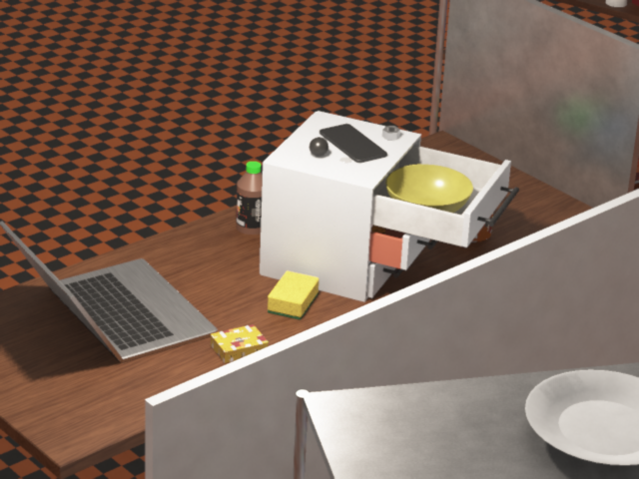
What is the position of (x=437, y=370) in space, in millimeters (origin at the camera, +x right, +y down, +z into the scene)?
(211, 234, 3259)

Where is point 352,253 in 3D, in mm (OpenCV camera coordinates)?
(66, 28, 3596)

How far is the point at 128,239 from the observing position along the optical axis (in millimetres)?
5032

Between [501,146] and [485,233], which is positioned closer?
[485,233]

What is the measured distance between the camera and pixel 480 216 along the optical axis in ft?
11.599

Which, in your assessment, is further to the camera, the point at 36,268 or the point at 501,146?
the point at 501,146

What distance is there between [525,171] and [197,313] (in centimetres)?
97.7

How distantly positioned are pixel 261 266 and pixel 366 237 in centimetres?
25.8

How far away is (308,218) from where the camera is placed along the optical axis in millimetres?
3601

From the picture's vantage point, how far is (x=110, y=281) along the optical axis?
11.932 ft

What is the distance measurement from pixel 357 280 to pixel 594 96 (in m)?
0.712

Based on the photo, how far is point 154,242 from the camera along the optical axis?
149.74 inches

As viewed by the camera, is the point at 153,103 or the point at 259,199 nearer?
the point at 259,199

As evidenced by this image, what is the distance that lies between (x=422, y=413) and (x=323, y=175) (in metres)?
1.042

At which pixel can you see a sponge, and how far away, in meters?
[293, 295], 3.569 meters

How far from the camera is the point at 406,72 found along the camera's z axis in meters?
6.083

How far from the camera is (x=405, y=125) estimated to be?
573.3 centimetres

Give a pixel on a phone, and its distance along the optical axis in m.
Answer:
(352, 143), 3.660 m

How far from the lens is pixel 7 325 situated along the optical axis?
350.2cm
